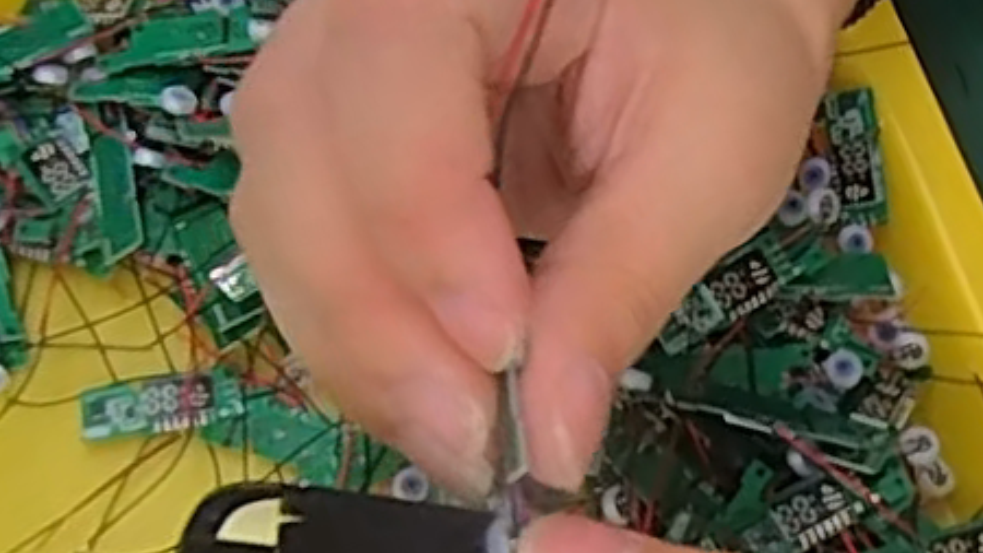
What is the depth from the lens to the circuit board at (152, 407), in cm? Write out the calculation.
Edges: (79, 417), (245, 394)
Physical size parallel to the image plane: about 3.8 cm
Size in the image = sqrt((245 - 79)^2 + (417 - 394)^2) = 168 px
Focal length: about 1230 px
Depth = focal length * physical size / size in the image = 1230 * 3.8 / 168 = 27.8 cm
